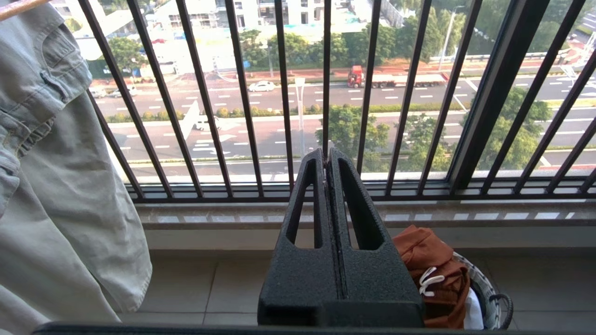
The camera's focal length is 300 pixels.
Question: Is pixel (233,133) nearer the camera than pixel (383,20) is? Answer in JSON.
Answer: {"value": false}

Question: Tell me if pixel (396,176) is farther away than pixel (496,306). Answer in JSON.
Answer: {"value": true}

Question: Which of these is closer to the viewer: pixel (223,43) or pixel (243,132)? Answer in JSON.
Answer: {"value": "pixel (223,43)"}

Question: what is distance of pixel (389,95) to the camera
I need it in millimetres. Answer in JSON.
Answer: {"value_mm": 948}

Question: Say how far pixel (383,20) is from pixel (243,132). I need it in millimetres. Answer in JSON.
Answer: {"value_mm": 560}

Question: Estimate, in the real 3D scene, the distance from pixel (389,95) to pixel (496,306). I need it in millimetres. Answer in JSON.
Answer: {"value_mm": 703}

